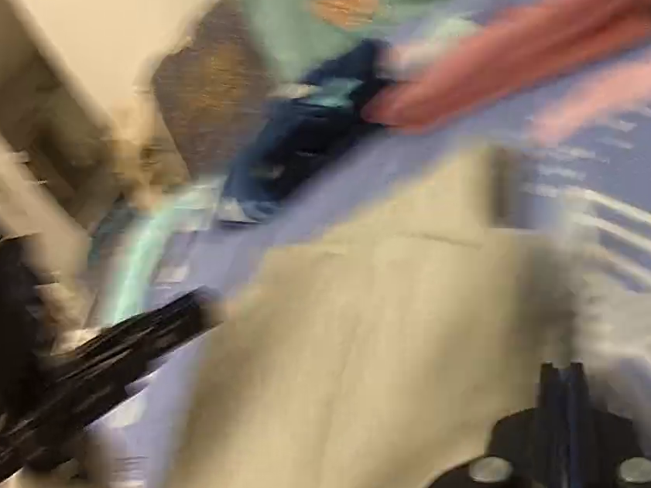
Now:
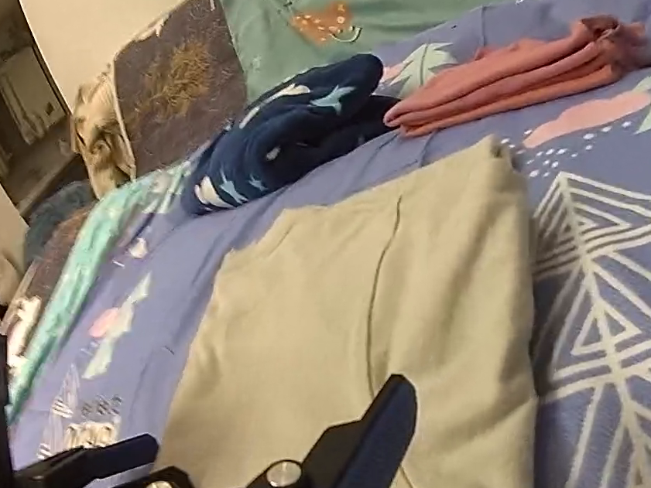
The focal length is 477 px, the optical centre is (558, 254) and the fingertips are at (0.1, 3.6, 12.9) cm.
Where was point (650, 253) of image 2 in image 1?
out of view
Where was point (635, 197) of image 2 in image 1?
out of view
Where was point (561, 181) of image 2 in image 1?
[586, 208]
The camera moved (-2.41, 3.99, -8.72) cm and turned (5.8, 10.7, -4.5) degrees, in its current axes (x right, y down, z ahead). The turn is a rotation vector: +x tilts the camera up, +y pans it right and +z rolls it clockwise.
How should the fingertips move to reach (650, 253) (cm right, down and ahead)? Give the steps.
In image 1: out of view, so can't triangulate
Depth by eye ≈ 20.5 cm
Right of the camera = (x − centre x) × depth / focal length = (650 − 558) × 20.5 / 477 = 4.0 cm
Down from the camera = (y − centre y) × depth / focal length = (253 − 254) × 20.5 / 477 = 0.0 cm
From the fingertips = (right, down, depth) − fingertips = (4.0, 0.0, 20.5) − (0.1, 3.6, 12.9) = (3.9, -3.6, 7.6) cm
Between the fingers? no
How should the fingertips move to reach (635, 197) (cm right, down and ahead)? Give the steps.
In image 1: out of view, so can't triangulate
Depth by eye ≈ 23.1 cm
Right of the camera = (x − centre x) × depth / focal length = (635 − 558) × 23.1 / 477 = 3.7 cm
Down from the camera = (y − centre y) × depth / focal length = (197 − 254) × 23.1 / 477 = -2.8 cm
From the fingertips = (right, down, depth) − fingertips = (3.7, -2.8, 23.1) − (0.1, 3.6, 12.9) = (3.6, -6.4, 10.2) cm
Between the fingers? no
